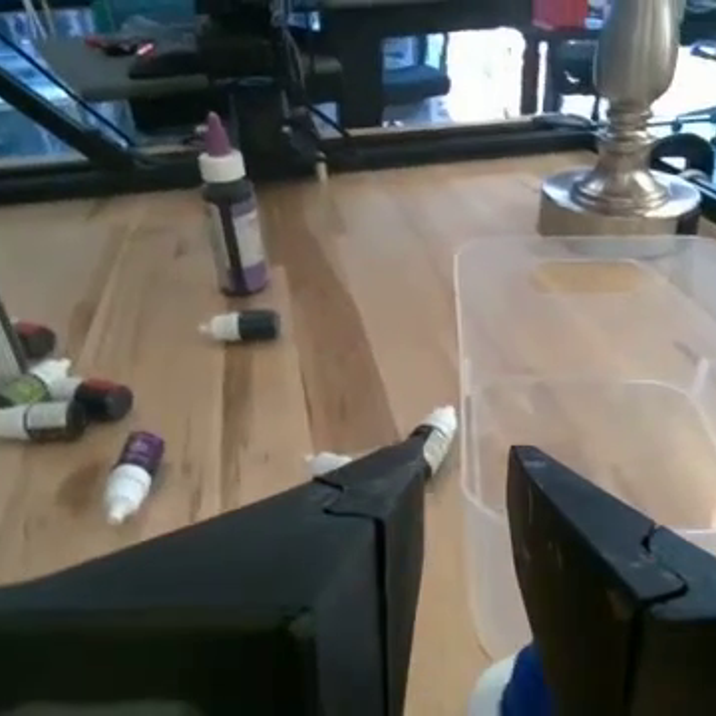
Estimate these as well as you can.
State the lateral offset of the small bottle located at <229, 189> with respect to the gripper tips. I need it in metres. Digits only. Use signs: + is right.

-0.129

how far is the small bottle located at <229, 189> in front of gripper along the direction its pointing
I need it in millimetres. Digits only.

327

